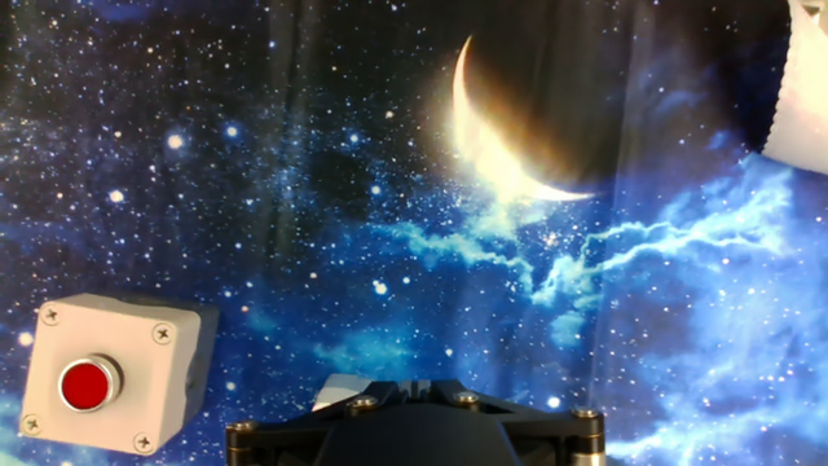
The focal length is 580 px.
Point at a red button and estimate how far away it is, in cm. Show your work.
Pixel: (111, 370)
Opposite edges: (83, 359), (95, 409)
Span in pixels = sqrt((95 - 83)**2 + (409 - 359)**2) = 51 px
Real span ~ 2.7 cm
Distance = focal length * real span / span in pixels = 580 * 2.7 / 51 = 30.7 cm
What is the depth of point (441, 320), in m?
0.407
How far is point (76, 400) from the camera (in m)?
0.304
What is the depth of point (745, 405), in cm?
41.7
